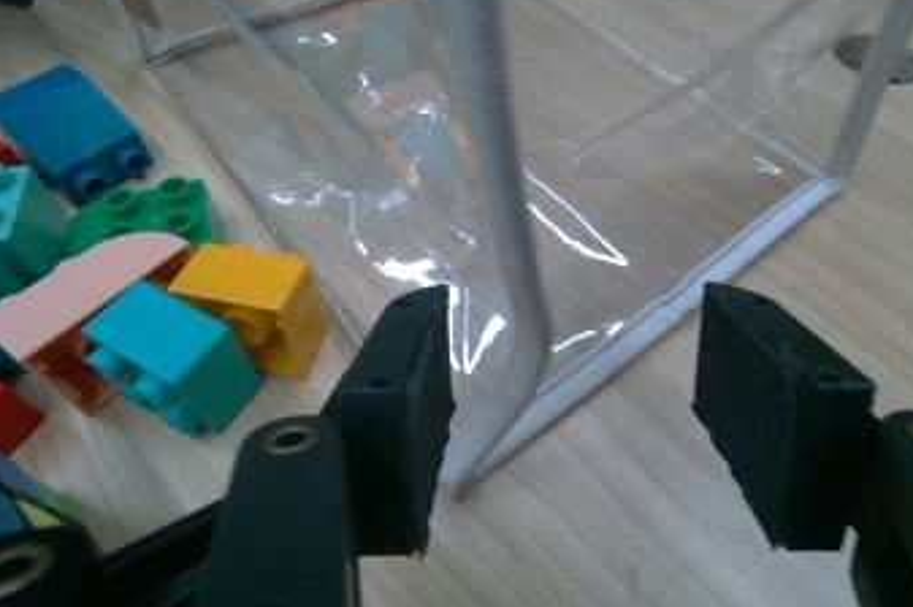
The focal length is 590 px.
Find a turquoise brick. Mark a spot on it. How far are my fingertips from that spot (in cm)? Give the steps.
Where the fingertips would meet: pixel (571, 321), depth: about 11.2 cm
Turquoise brick: pixel (169, 350), depth: about 14.8 cm
Ahead = object depth - fingertip depth = 14.8 - 11.2 = 3.6 cm
Right of the fingertips: about -9.8 cm
Down from the fingertips: about 1.0 cm
Total distance = sqrt(ahead^2 + right^2 + down^2) = sqrt(3.6^2 + (-9.8)^2 + 1.0^2) = 10.5 cm
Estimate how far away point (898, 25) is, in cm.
20.3
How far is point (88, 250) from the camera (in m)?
0.165
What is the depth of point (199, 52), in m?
0.276
